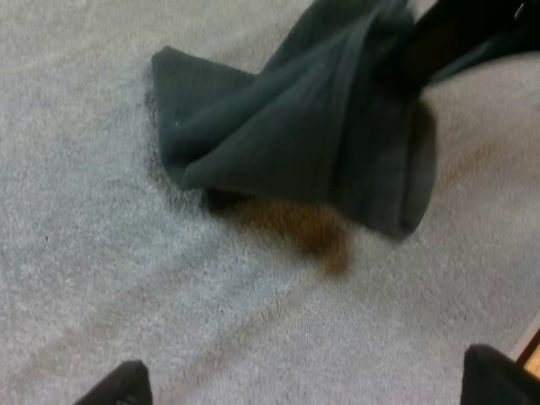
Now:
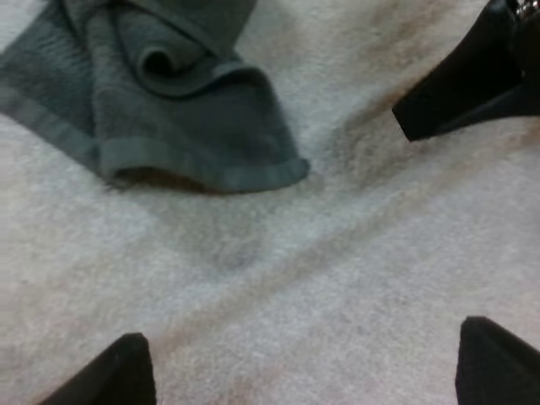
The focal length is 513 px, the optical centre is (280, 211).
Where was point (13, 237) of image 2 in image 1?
out of view
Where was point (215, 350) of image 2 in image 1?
out of view
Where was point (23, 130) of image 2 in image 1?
out of view
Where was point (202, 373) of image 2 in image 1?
out of view
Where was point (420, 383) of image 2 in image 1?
out of view
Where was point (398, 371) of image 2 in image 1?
out of view
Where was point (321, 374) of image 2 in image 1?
out of view
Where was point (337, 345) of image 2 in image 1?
out of view
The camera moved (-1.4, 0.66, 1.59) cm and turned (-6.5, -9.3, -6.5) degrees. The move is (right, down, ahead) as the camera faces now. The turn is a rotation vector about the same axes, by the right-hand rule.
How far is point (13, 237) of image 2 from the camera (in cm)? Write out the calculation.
Match in image 1: out of view, so can't triangulate
Depth by eye ≈ 28.1 cm
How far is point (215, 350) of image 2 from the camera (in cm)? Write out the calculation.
Match in image 1: out of view, so can't triangulate
Depth by eye ≈ 28.0 cm
